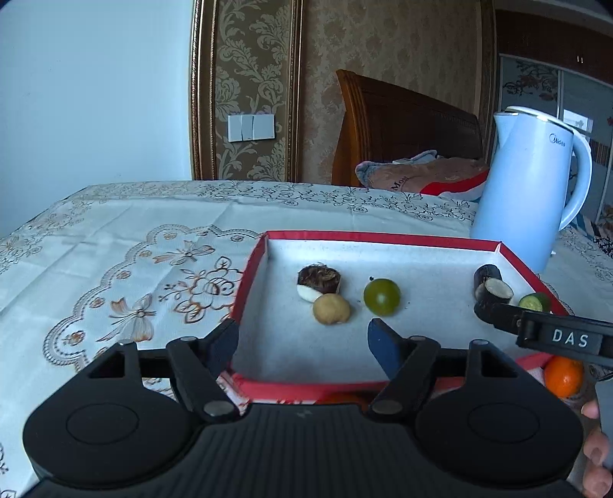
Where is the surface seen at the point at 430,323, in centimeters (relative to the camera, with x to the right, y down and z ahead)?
(11.7, 6.3, 24.3)

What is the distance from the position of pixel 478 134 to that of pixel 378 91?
5.098 feet

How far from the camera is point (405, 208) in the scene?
0.520 meters

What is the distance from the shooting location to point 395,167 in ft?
3.680

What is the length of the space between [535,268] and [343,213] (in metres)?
0.328

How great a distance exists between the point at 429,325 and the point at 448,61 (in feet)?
7.178

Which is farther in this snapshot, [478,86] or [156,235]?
[478,86]

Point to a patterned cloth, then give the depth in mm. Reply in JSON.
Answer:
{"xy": [134, 249], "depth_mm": 339}

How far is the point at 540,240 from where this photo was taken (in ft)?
1.033

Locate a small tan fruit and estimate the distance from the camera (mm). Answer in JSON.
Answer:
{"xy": [331, 309], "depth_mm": 229}

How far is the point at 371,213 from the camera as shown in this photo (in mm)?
480

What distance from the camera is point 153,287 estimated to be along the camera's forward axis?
274mm

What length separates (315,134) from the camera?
44.58 inches

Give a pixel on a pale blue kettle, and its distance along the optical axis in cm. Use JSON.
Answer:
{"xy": [531, 184], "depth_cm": 29.7}

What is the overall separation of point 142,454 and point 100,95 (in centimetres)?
97.6

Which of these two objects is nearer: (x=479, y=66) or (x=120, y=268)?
(x=120, y=268)

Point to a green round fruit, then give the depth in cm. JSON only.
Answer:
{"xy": [382, 297], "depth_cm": 24.0}

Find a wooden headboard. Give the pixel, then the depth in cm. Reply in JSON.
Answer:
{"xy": [402, 126], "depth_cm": 129.1}

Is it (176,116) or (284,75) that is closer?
(176,116)

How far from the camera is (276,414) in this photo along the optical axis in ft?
0.188

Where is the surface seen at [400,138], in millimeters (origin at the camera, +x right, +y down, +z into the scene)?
(483, -580, 1293)

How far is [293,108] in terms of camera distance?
0.962m

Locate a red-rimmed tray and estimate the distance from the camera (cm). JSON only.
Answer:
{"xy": [251, 264], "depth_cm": 26.3}
